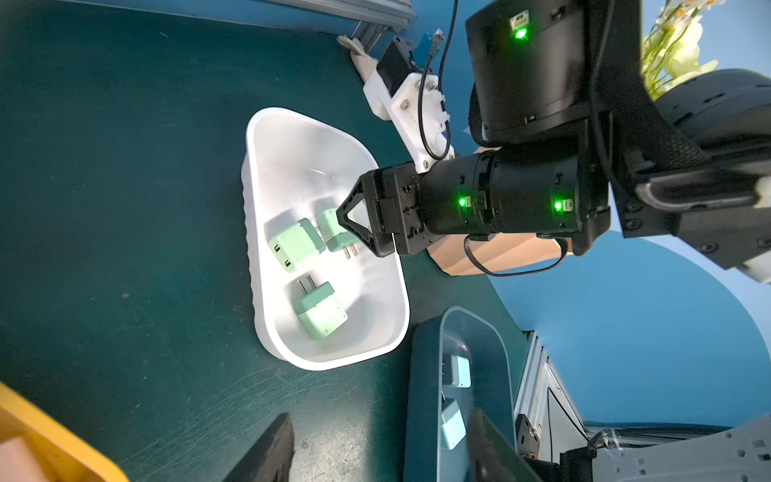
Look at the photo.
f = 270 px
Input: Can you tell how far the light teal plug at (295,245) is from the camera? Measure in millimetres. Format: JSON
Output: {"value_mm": 279}
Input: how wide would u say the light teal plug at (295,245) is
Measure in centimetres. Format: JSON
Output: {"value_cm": 5}
